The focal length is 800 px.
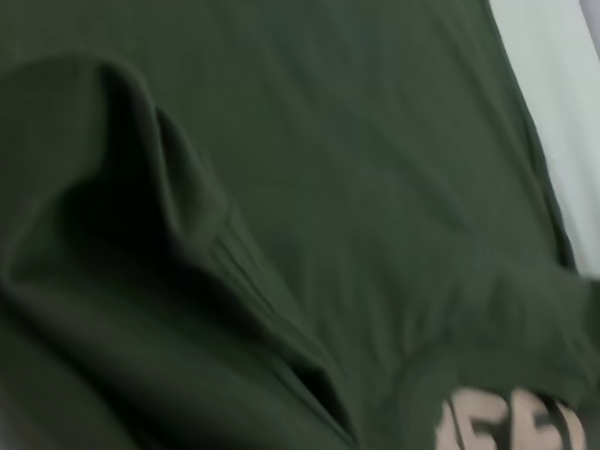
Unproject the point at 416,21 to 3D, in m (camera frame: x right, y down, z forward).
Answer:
(0.070, -0.122, 0.492)

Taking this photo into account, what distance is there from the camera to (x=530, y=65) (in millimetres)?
672

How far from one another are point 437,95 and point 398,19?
0.050 m

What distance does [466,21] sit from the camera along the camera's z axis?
56.0 cm

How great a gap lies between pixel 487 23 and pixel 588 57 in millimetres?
315

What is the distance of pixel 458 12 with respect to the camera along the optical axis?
1.818 feet

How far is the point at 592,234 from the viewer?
0.667m

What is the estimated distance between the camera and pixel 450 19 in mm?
538

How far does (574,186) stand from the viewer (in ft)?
2.187

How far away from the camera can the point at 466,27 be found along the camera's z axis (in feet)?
1.824

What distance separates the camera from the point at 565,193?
638mm

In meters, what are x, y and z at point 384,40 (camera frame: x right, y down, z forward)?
(0.046, -0.101, 0.447)
